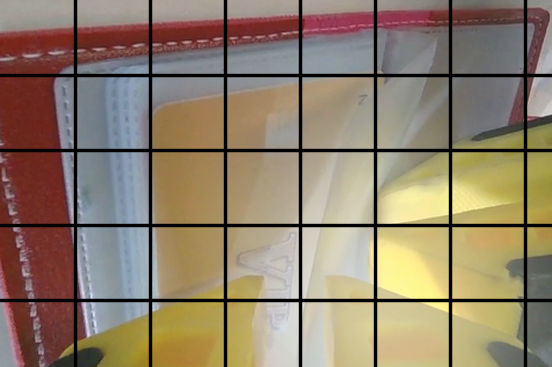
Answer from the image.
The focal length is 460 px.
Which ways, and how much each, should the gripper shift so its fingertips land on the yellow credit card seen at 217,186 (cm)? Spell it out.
one centimetre left, then three centimetres up, then zero centimetres forward

